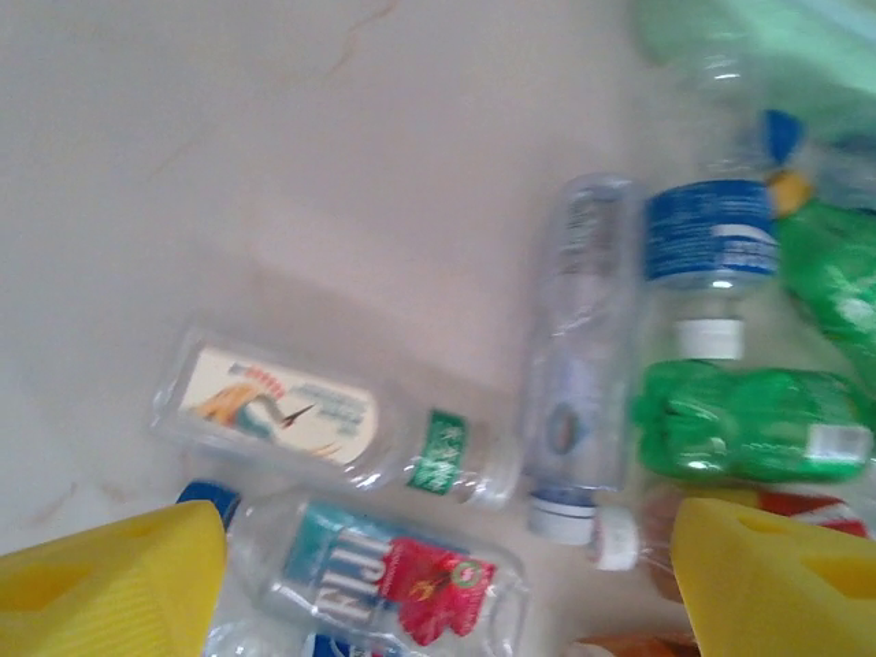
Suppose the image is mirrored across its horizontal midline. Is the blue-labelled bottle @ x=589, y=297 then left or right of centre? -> right
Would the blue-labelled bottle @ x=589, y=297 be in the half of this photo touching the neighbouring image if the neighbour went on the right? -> yes
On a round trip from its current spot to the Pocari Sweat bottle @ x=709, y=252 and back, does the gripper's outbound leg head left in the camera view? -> no
